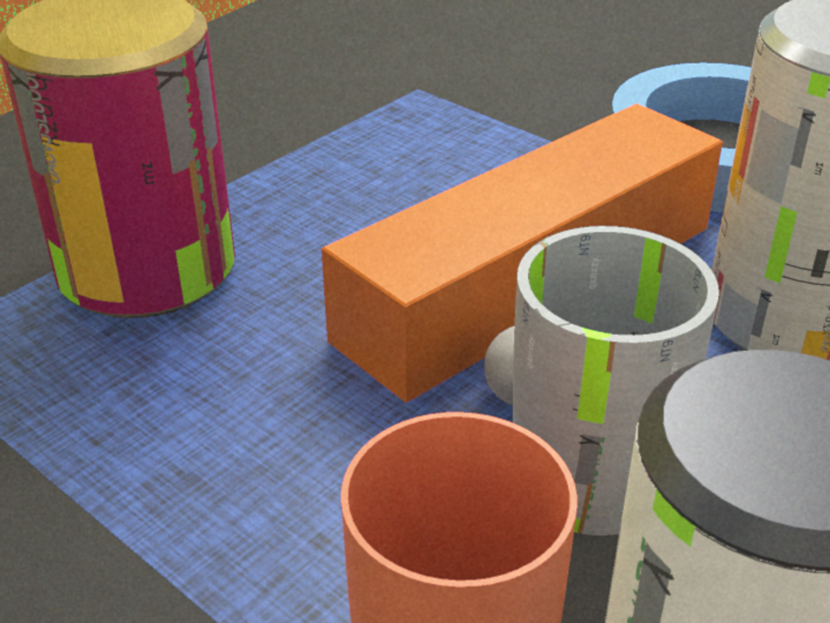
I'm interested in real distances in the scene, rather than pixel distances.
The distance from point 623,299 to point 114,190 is 7.3 inches.
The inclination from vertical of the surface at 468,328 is 0°.
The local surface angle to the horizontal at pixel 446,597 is 90°.
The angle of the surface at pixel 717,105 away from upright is 0°.
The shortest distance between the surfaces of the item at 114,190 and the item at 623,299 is 5.7 inches.
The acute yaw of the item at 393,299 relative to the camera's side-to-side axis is 41°.
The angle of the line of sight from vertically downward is 53°.
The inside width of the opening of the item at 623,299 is 2.0 inches.
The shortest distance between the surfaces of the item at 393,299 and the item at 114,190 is 2.2 inches.
